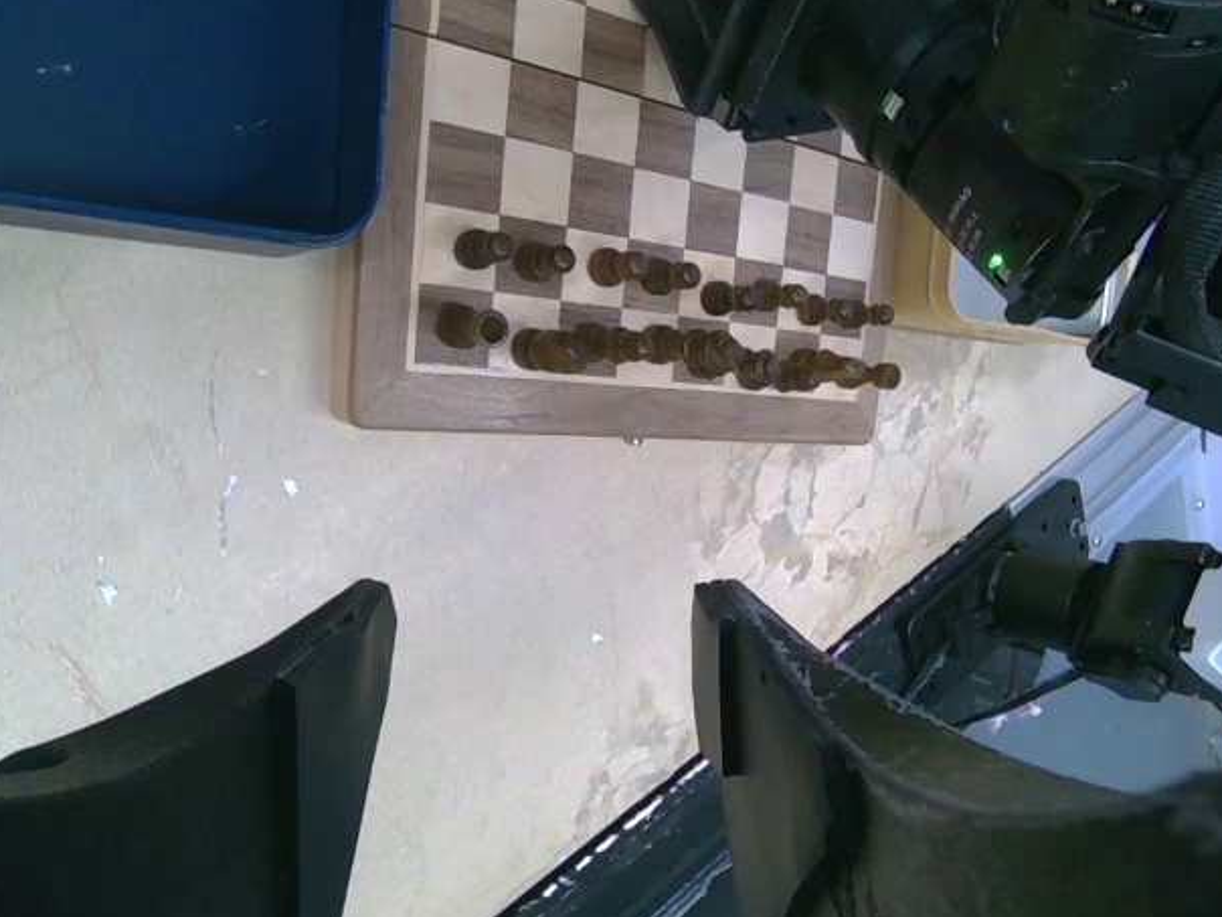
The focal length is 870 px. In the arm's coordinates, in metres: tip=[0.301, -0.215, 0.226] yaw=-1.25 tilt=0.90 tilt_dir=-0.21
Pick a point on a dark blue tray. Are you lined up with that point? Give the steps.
Dark blue tray: pixel (130, 98)
Going straight down, the gripper lands at: (269, 476)
Error right in the picture ≈ -0.042 m
Error up in the picture ≈ 0.129 m
Picture right, in the arm's axes = (cos(yaw), sin(yaw)) = (cos(-1.25), sin(-1.25)) = (0.315, -0.949)
Picture up, in the arm's axes = (-sin(yaw), cos(yaw)) = (0.949, 0.315)
Move = error right × picture right + error up × picture up = -0.042 × (0.315, -0.949) + 0.129 × (0.949, 0.315) = (0.109, 0.080) m
Goal = tip + move = (0.301, -0.215) + (0.109, 0.080) = (0.410, -0.135) m
Length of the move = √(0.109² + 0.080²) = 0.135 m
Lined up (within 0.02 m)? 0.135 ≥ 0.02, so no
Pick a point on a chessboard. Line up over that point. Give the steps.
Chessboard: pixel (547, 148)
Going straight down, the gripper lands at: (269, 476)
Error right in the picture ≈ 0.102 m
Error up in the picture ≈ 0.127 m
Picture right, in the arm's axes = (cos(yaw), sin(yaw)) = (cos(-1.25), sin(-1.25)) = (0.315, -0.949)
Picture up, in the arm's axes = (-sin(yaw), cos(yaw)) = (0.949, 0.315)
Move = error right × picture right + error up × picture up = 0.102 × (0.315, -0.949) + 0.127 × (0.949, 0.315) = (0.153, -0.057) m
Goal = tip + move = (0.301, -0.215) + (0.153, -0.057) = (0.454, -0.272) m
Length of the move = √(0.153² + (-0.057)²) = 0.163 m
Lined up to begin with (within 0.02 m)? 0.163 ≥ 0.02, so no
